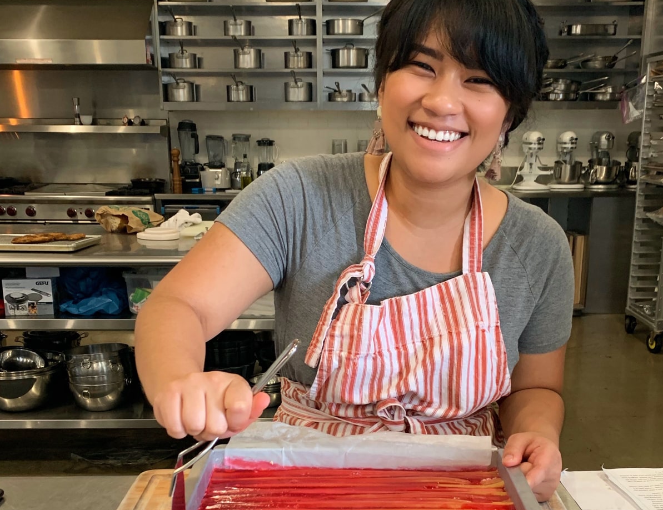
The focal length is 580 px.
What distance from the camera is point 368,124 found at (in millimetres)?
5087

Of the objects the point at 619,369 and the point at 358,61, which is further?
the point at 358,61

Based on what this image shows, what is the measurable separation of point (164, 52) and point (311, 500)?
488 centimetres

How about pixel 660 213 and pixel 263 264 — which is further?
pixel 660 213

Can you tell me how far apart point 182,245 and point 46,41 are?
306 centimetres

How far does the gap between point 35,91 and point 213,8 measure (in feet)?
5.72

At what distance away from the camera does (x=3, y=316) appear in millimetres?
2367

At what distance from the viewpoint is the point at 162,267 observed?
225 centimetres

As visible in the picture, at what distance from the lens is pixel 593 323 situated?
4309 mm

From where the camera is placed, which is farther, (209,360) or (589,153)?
(589,153)

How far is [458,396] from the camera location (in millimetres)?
1071

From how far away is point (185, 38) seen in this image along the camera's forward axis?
15.1 ft

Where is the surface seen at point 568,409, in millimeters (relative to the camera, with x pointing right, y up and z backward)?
(1213, -788, -2965)

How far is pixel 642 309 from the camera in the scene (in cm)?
390

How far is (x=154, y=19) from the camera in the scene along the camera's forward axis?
4.67 meters

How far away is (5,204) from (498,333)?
4546 mm

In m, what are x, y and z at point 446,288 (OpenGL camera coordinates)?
(0.21, -0.06, -1.09)

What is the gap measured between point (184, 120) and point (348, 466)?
15.2 feet

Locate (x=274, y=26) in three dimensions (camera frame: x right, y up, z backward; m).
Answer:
(-0.49, 1.97, -5.07)

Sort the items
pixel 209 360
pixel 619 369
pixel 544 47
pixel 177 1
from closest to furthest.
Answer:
1. pixel 544 47
2. pixel 209 360
3. pixel 619 369
4. pixel 177 1

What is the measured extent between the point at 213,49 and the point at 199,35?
0.16 m

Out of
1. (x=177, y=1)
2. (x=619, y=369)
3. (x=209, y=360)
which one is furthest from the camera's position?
(x=177, y=1)

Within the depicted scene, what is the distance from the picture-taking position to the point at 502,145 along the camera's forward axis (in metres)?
1.19
